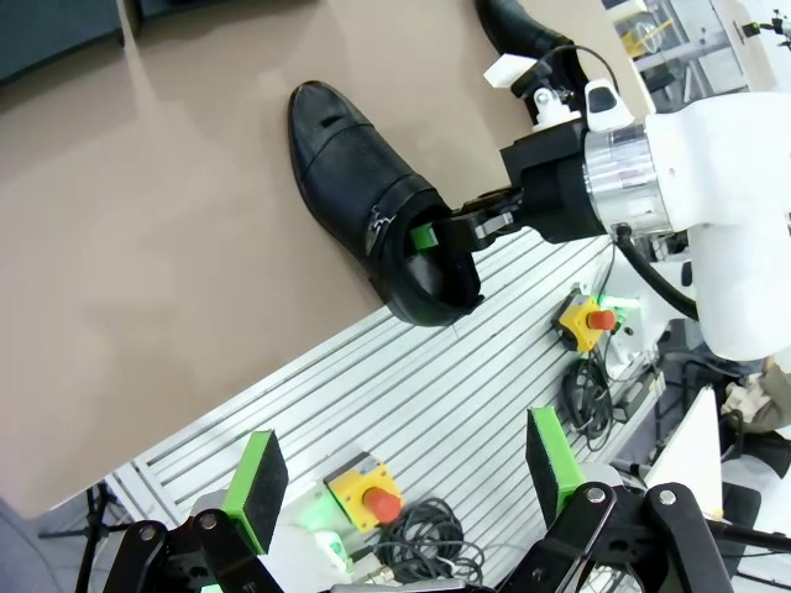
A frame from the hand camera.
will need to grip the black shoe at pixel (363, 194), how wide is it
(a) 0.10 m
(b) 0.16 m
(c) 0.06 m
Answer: a
